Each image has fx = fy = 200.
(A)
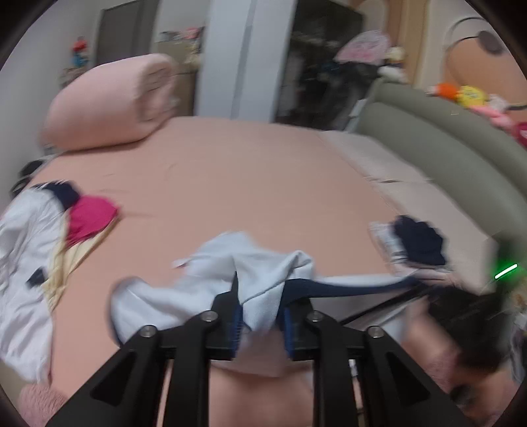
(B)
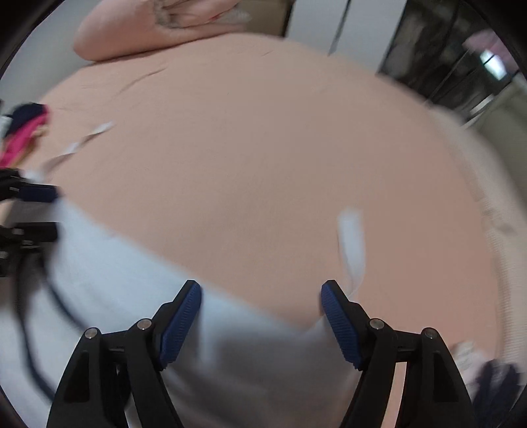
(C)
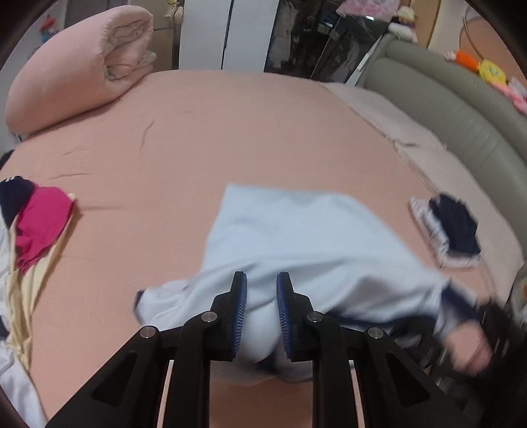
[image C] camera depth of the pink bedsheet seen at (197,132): 0.374 m.
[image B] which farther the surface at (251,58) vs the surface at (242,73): The surface at (251,58).
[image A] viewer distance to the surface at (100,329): 0.194 m.
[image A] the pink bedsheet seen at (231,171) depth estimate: 0.591 m.
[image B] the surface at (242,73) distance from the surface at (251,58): 0.089 m.
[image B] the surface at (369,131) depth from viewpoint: 0.191 m.
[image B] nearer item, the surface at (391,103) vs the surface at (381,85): The surface at (391,103).
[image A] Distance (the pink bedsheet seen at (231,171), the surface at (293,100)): 1.595 m.
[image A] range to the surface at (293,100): 1.704 m.
